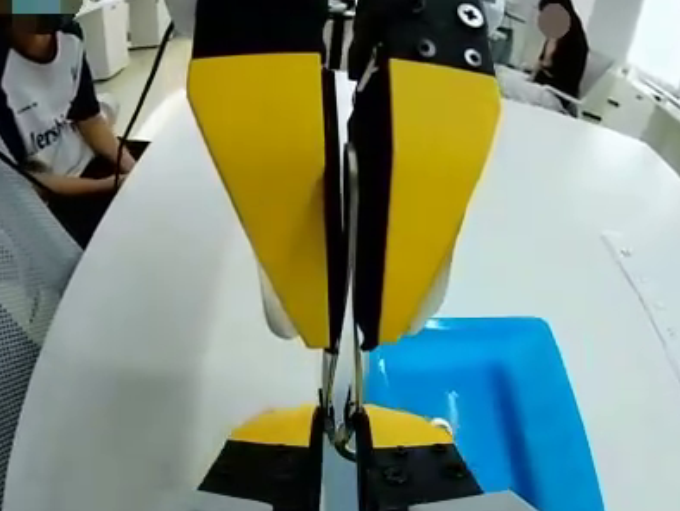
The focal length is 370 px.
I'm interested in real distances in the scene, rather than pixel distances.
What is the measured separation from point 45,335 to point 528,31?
12.832 feet

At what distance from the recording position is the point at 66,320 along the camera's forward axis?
0.22 meters

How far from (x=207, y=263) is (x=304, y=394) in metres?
0.13

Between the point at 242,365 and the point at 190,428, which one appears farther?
the point at 242,365

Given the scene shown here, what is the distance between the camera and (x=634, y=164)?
23.33 inches

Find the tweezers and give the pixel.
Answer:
(337, 380)

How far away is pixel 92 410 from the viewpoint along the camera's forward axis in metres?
0.18

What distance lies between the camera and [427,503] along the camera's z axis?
0.06 m

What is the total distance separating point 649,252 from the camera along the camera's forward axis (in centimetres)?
37.1

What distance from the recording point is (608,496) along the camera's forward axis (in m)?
0.17

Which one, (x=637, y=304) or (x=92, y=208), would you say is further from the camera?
(x=92, y=208)

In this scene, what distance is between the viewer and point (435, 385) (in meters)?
0.23

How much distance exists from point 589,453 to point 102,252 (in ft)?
1.25

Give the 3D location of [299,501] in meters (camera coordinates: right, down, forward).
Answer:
(-0.008, 0.050, 0.061)

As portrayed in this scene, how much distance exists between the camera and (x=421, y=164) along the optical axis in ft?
0.18

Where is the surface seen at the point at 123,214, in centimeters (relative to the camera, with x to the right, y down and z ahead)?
(-20.9, -3.7, 30.7)

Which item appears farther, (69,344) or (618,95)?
(618,95)

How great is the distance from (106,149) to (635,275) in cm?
105.5
